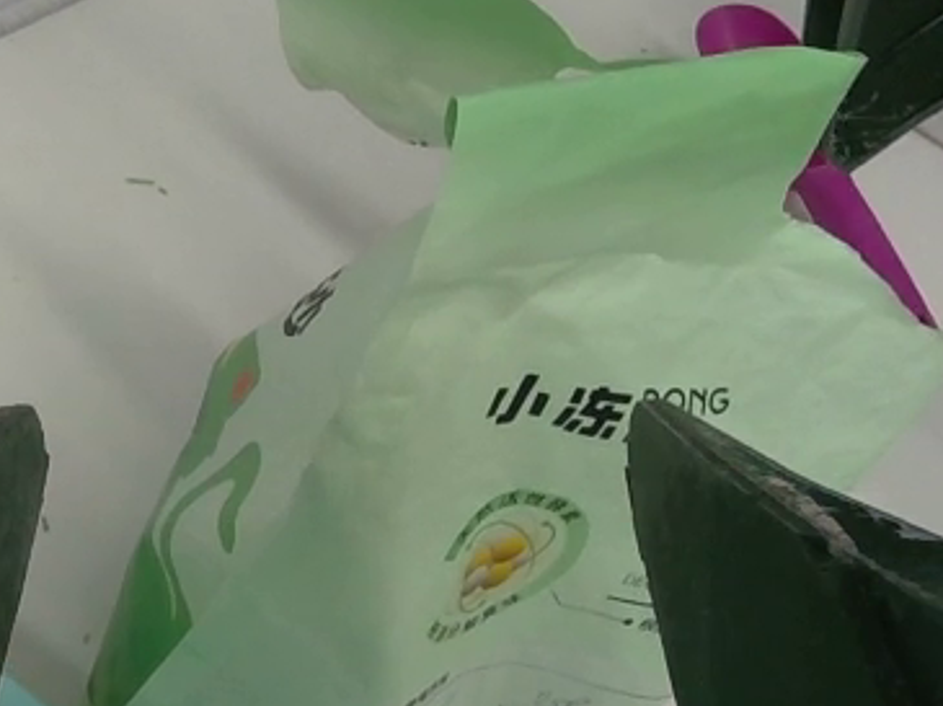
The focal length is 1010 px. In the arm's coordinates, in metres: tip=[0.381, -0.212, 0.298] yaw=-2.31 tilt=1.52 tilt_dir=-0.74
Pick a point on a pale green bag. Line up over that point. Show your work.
Pale green bag: pixel (386, 616)
Where the gripper would land: (307, 649)
Gap right in the picture ≈ 0.017 m
Gap up in the picture ≈ 0.002 m
Picture right, in the arm's axes = (cos(yaw), sin(yaw)) = (cos(-2.31), sin(-2.31)) = (-0.674, -0.739)
Picture up, in the arm's axes = (-sin(yaw), cos(yaw)) = (0.739, -0.674)
Move = gap right * picture right + gap up * picture up = 0.017 * (-0.674, -0.739) + 0.002 * (0.739, -0.674) = (-0.010, -0.014) m
New position = tip + move = (0.381, -0.212) + (-0.010, -0.014) = (0.371, -0.226) m
Distance to move = sqrt((-0.010)^2 + (-0.014)^2) = 0.017 m
Lined up before moving (within 0.02 m)? 0.017 < 0.02, so yes
